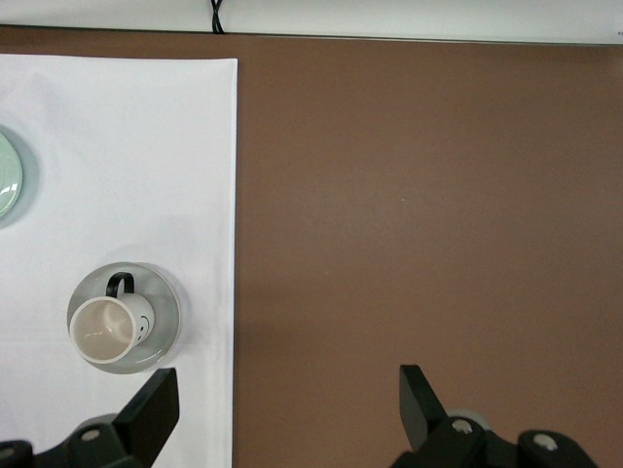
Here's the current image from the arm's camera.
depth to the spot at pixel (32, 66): 63 centimeters
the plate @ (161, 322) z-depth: 62 centimeters
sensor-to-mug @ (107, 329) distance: 56 centimeters
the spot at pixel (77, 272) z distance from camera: 63 centimeters
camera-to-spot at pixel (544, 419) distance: 63 centimeters
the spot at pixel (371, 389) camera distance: 63 centimeters
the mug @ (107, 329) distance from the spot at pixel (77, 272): 13 centimeters
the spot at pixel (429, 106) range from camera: 64 centimeters
